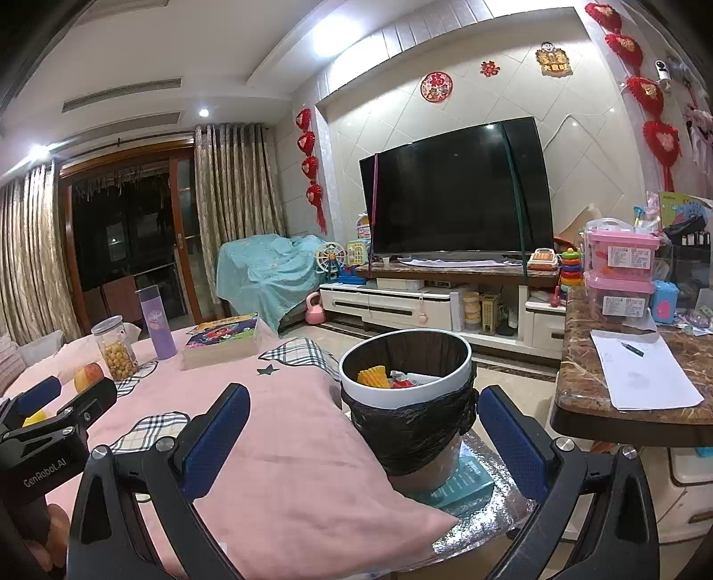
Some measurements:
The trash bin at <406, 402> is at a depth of 32 centimeters.
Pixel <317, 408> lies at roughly 35 centimeters from the camera.
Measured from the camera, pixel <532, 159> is 98 centimeters away.
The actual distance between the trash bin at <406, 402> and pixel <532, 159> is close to 128 centimeters.
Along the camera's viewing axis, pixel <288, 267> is 214 centimeters out.
